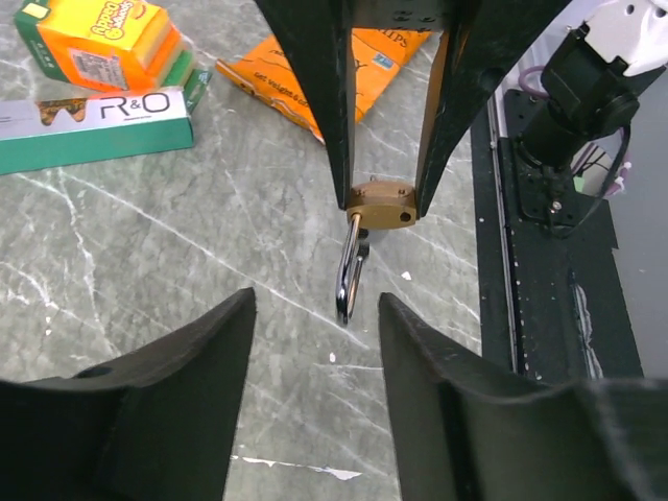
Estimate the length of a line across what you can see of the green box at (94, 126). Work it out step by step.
True size ≈ 5.7 cm
Opposite edges: (92, 97), (97, 159)
Size in the image = √((97 - 92)² + (159 - 97)²) = 62 px
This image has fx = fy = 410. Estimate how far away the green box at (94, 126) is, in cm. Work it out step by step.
Depth = focal length · true size / size in the image = 410 · 5.7 / 62 = 37.7 cm
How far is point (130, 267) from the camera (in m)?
0.35
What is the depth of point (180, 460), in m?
0.08
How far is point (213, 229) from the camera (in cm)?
38.2
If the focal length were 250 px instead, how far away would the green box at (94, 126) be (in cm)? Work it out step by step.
Depth = focal length · true size / size in the image = 250 · 5.7 / 62 = 23.0 cm
